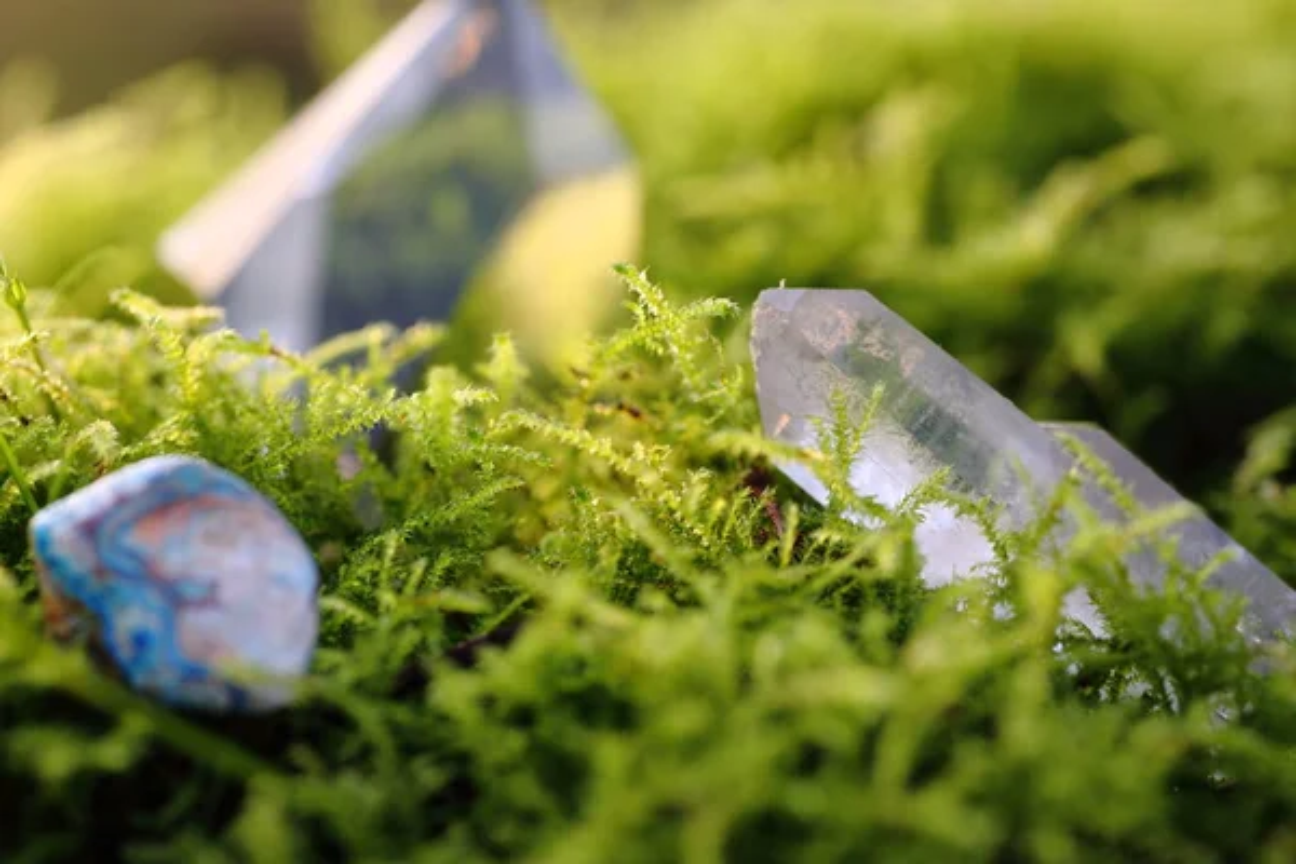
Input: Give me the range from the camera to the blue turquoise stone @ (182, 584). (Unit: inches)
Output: ~5.3 inches
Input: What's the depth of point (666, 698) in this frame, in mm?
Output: ~127 millimeters
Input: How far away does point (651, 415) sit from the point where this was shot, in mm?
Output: ~172 millimeters
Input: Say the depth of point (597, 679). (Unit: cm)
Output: ~13.2 centimeters
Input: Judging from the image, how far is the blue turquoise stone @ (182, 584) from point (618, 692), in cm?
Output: ~3.4 centimeters
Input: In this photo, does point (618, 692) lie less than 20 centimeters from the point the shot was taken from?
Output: Yep
